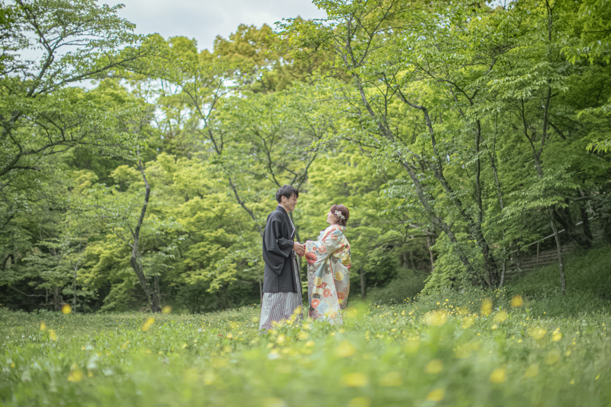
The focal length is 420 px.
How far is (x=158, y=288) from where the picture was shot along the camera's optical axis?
25.1 m

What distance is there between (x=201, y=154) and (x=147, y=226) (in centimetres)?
965

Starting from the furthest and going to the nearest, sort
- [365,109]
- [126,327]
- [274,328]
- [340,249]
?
[365,109] > [126,327] > [340,249] > [274,328]

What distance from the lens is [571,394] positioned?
2252 millimetres

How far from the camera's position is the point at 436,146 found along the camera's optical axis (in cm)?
1172

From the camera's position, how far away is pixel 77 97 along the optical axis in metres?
12.0

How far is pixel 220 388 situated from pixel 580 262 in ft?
46.6

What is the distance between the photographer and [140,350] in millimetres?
3566

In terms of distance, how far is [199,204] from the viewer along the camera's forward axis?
72.5ft

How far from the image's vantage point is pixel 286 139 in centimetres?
2048

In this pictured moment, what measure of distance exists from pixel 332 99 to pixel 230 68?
224 inches

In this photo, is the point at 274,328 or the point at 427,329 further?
the point at 274,328

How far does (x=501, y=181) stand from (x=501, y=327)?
7.33m

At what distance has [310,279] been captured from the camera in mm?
6000

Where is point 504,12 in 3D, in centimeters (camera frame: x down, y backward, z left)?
(-407, -902, -423)

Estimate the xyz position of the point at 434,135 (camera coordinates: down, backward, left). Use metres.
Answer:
(-1.96, -12.30, -3.75)

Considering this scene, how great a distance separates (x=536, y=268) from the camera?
15.1 m

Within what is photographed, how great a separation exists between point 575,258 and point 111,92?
2173 cm

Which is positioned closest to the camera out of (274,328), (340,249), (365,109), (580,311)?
(274,328)

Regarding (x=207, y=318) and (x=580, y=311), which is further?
(x=207, y=318)

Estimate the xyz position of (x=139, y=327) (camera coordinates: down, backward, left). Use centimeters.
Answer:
(238, -813, 318)

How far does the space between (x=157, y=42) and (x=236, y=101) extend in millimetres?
4744

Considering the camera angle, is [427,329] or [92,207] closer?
[427,329]
